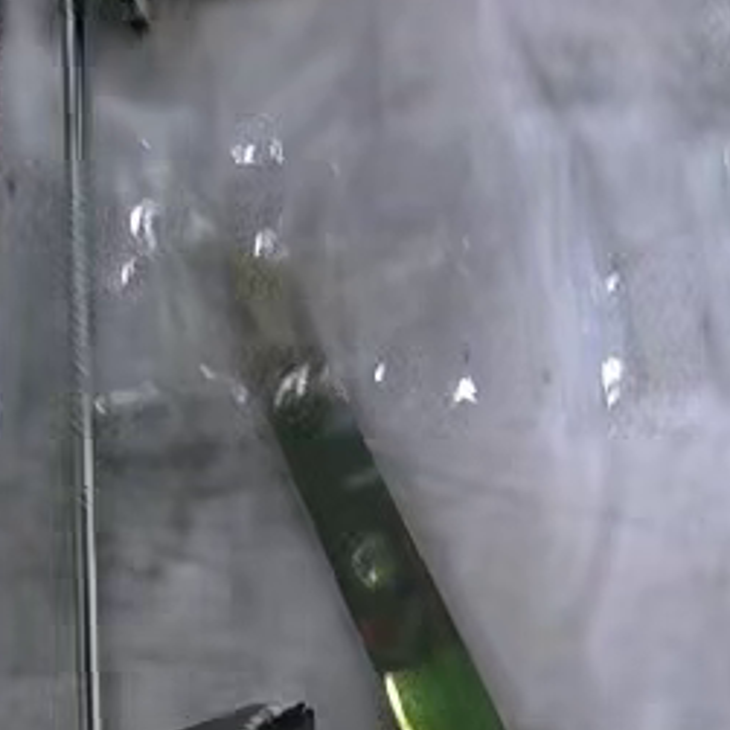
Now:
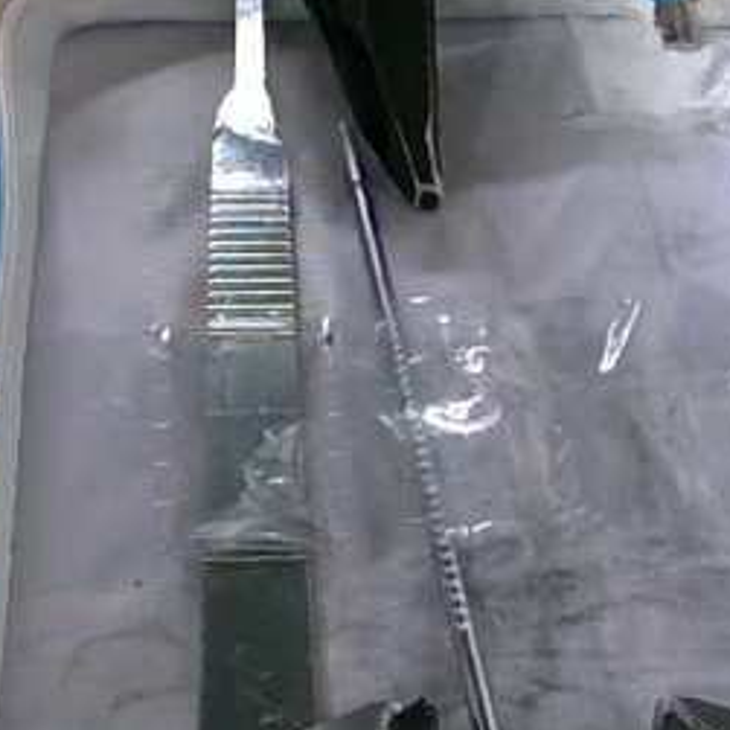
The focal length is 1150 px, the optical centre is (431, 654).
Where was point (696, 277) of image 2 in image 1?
[406, 126]
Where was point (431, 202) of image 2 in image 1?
[141, 28]
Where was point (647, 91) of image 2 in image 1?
out of view
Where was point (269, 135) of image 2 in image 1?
out of view
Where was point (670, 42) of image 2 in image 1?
out of view
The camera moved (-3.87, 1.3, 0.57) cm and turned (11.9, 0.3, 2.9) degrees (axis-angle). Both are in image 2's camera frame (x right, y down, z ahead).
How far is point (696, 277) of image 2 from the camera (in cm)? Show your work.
Match in image 1: (406, 126)
Lens distortion: small
Without the rotation = (406, 126) rotated by (-11.9, -0.3, -2.9) degrees = (383, 395)
Shift in x = 383 - 696 = -313 px
Pixels from centre = 383 - 431 = -48 px
Depth = (focal length × move right - pixels from centre × move ahead) / shift = (1150 × (-3.87) - (-48) × 0.57) / (-313) = (-4450.5 - (-27.36)) / (-313) = -4423.14 / (-313) = 14.1 cm
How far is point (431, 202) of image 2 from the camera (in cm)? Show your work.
Match in image 1: (141, 28)
Lens distortion: small
Without the rotation = (141, 28) rotated by (-11.9, -0.3, -2.9) degrees = (136, 323)
Shift in x = 136 - 431 = -295 px
Pixels from centre = 136 - 431 = -295 px
Depth = (focal length × move right - pixels from centre × move ahead) / shift = (1150 × (-3.87) - (-295) × 0.57) / (-295) = (-4450.5 - (-168.15)) / (-295) = -4282.35 / (-295) = 14.5 cm
